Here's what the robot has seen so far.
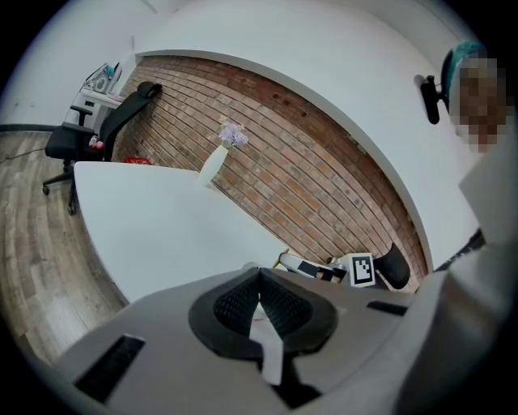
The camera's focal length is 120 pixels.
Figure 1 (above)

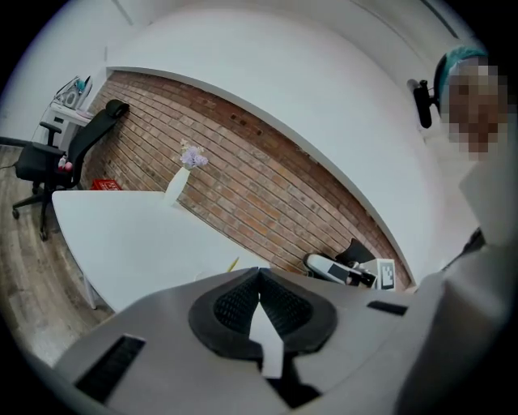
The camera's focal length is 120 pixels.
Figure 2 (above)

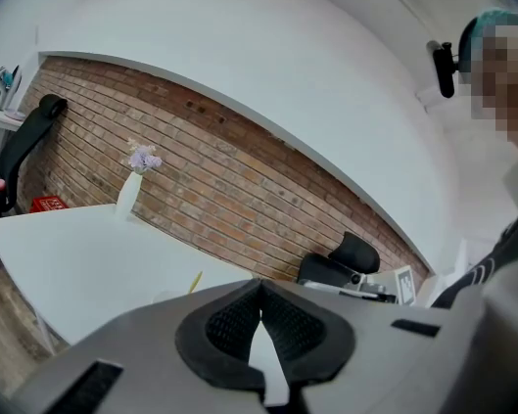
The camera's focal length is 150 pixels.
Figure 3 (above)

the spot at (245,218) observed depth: 745 mm
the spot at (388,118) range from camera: 725 mm
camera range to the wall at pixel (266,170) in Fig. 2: 705 mm
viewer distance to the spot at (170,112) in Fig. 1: 678 mm
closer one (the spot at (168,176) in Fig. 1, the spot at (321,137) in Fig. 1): the spot at (168,176) in Fig. 1
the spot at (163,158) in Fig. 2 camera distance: 659 mm
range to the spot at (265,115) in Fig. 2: 574 mm
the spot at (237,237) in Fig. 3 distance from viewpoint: 745 mm
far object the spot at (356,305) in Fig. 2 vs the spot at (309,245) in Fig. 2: the spot at (309,245) in Fig. 2
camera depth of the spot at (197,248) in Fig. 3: 708 mm
